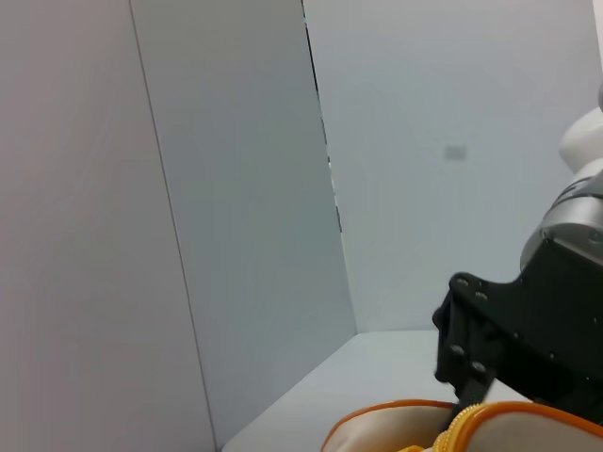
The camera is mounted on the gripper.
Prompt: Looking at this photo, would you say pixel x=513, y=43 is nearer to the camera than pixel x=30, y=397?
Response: No

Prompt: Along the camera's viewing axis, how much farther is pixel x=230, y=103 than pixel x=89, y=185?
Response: Approximately 21.9 cm

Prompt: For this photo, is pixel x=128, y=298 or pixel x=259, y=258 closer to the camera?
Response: Pixel x=128, y=298

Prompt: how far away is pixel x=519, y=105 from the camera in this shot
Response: Approximately 84.3 cm

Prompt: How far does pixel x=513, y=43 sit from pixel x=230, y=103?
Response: Approximately 42.4 cm

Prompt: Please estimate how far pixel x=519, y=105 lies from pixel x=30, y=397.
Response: Approximately 73.2 cm

